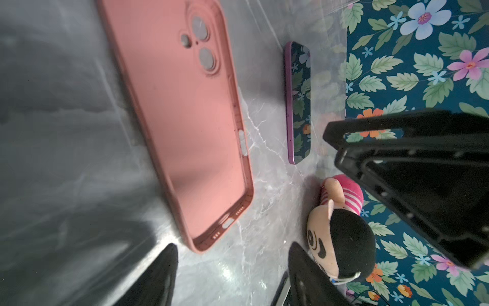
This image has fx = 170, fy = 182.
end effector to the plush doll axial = 104 mm
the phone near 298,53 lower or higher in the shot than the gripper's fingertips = higher
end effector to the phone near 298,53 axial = 186 mm
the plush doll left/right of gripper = right
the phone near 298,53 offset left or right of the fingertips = right 83 mm
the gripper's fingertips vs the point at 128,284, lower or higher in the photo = higher
